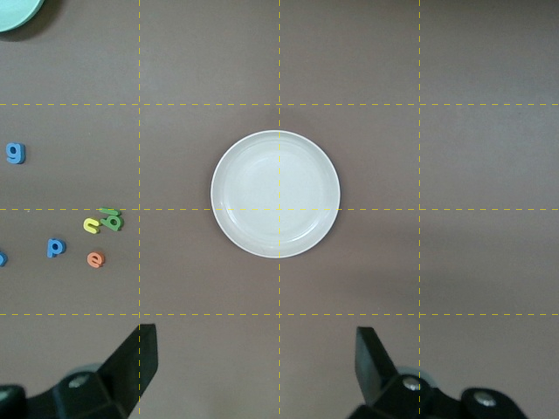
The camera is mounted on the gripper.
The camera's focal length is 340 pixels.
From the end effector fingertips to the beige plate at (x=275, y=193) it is 38.5 cm.
